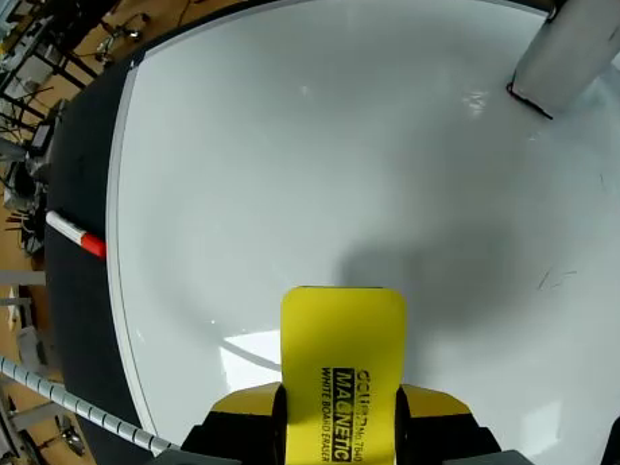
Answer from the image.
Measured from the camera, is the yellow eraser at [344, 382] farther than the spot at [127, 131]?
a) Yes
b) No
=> b)
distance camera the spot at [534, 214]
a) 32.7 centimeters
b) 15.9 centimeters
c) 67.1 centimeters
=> b)
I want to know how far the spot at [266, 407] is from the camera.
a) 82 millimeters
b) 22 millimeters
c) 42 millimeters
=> a)
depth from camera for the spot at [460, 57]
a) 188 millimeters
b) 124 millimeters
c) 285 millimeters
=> a)
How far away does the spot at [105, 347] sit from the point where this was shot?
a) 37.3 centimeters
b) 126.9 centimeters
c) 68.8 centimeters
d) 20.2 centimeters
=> d)
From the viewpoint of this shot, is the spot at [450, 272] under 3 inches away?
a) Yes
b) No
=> b)
